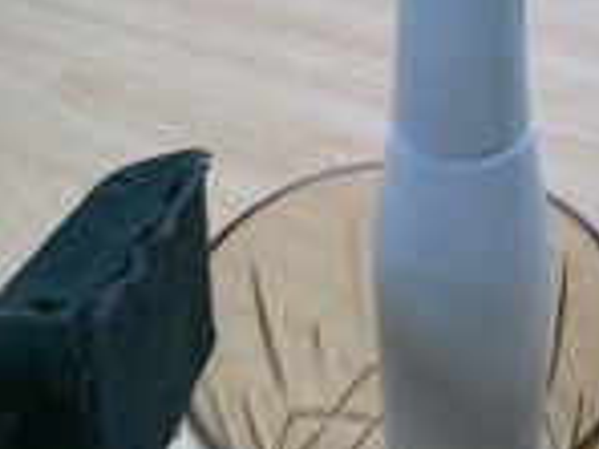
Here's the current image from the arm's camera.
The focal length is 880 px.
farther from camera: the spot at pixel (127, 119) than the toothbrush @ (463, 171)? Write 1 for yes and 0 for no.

1

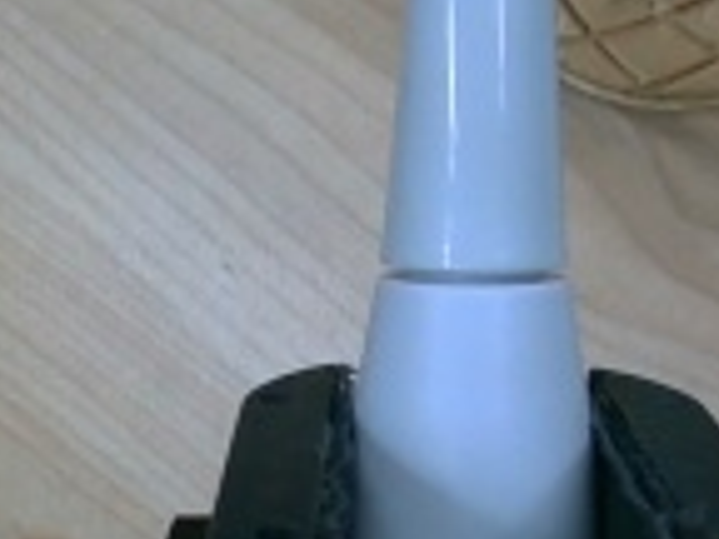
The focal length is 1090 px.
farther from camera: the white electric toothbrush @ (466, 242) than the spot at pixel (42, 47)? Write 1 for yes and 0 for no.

0

